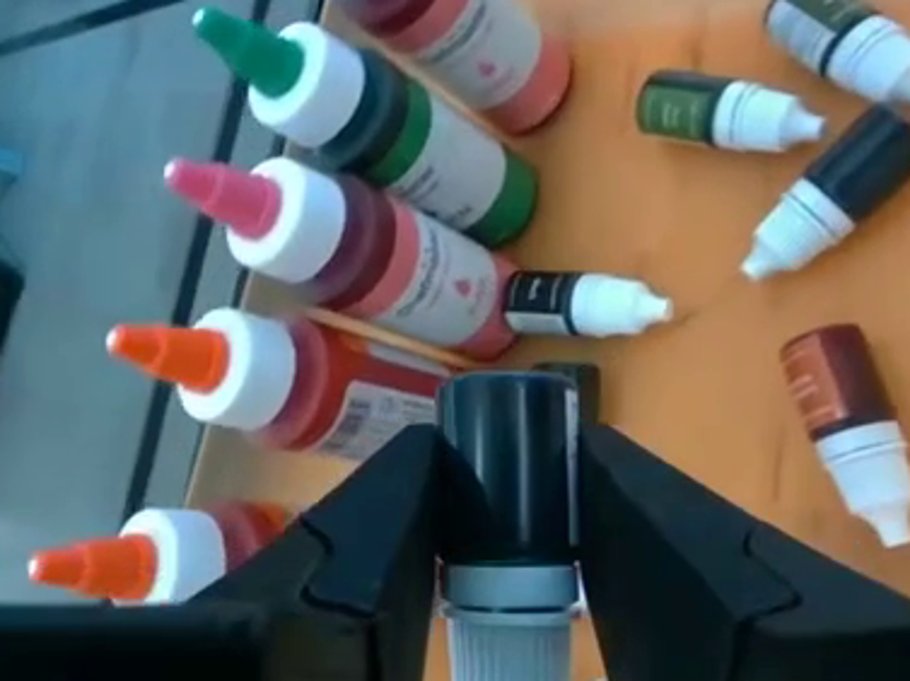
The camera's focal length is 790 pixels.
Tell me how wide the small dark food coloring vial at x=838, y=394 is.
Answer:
About 17 millimetres, judging by the image.
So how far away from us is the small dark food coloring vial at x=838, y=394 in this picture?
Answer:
It's about 172 millimetres away.
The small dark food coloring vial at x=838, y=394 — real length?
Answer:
It's about 48 millimetres long.
